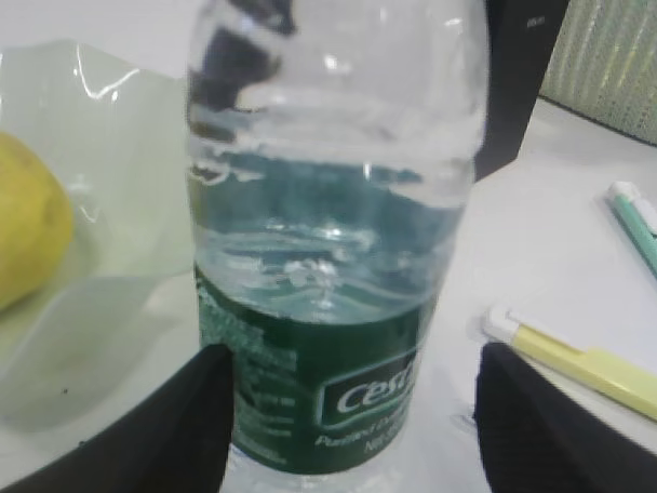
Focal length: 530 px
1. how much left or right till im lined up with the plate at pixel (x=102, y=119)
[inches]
Relative to the jaws, the side-to-side position of the plate at pixel (x=102, y=119) is 5 inches left.
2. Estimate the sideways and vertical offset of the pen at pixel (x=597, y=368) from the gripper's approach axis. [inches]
The in-plane displacement from the gripper axis to the pen at pixel (x=597, y=368) amounts to 3 inches right and 1 inch down.
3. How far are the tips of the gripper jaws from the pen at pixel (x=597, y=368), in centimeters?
Distance from the claw tips to the pen at pixel (x=597, y=368) is estimated at 9 centimeters.
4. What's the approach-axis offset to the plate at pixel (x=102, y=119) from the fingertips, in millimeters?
Ignoring sideways offset, the plate at pixel (x=102, y=119) is ahead of the fingertips along the gripper's pointing direction by 156 millimeters.
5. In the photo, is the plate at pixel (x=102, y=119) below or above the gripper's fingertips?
In the photo, the plate at pixel (x=102, y=119) is above the gripper's fingertips.
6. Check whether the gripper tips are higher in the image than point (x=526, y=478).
Yes.
